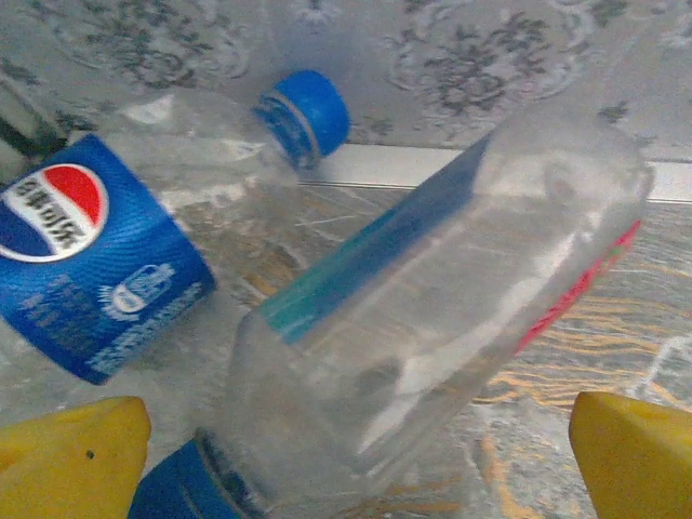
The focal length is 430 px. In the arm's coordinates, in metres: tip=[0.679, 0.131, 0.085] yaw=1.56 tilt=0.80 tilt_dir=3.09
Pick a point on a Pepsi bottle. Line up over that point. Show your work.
Pepsi bottle: pixel (108, 250)
Spot straight below the gripper: (350, 418)
Error right in the image ≈ -0.059 m
Error up in the image ≈ 0.037 m
Image right, in the arm's axes = (cos(yaw), sin(yaw)) = (cos(1.56), sin(1.56)) = (0.011, 1.000)
Image up, in the arm's axes = (-sin(yaw), cos(yaw)) = (-1.000, 0.011)
Move = error right * image right + error up * image up = -0.059 * (0.011, 1.000) + 0.037 * (-1.000, 0.011) = (-0.038, -0.059) m
Goal = tip + move = (0.679, 0.131) + (-0.038, -0.059) = (0.641, 0.072) m
Distance to move = sqrt((-0.038)^2 + (-0.059)^2) = 0.070 m
Lined up before the move (within 0.02 m)? 0.070 >= 0.02, so no
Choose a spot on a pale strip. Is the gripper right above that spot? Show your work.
Pale strip: pixel (389, 162)
Spot straight below the gripper: (350, 418)
Error right in the image ≈ 0.016 m
Error up in the image ≈ 0.099 m
Image right, in the arm's axes = (cos(yaw), sin(yaw)) = (cos(1.56), sin(1.56)) = (0.011, 1.000)
Image up, in the arm's axes = (-sin(yaw), cos(yaw)) = (-1.000, 0.011)
Move = error right * image right + error up * image up = 0.016 * (0.011, 1.000) + 0.099 * (-1.000, 0.011) = (-0.099, 0.017) m
Goal = tip + move = (0.679, 0.131) + (-0.099, 0.017) = (0.580, 0.148) m
Distance to move = sqrt((-0.099)^2 + 0.017^2) = 0.100 m
Lined up (within 0.02 m)? 0.100 >= 0.02, so no
